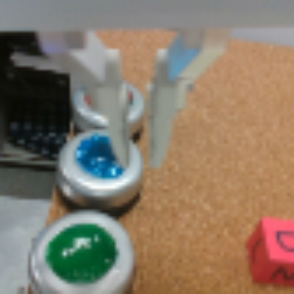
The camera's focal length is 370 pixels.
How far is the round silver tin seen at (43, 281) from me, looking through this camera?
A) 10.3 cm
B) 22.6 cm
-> B
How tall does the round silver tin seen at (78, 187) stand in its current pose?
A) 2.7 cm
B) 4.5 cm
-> B
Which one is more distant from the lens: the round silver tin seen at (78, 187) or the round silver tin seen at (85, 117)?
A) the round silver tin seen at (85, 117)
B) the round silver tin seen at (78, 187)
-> A
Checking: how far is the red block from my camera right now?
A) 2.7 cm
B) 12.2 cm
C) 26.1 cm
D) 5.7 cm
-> C
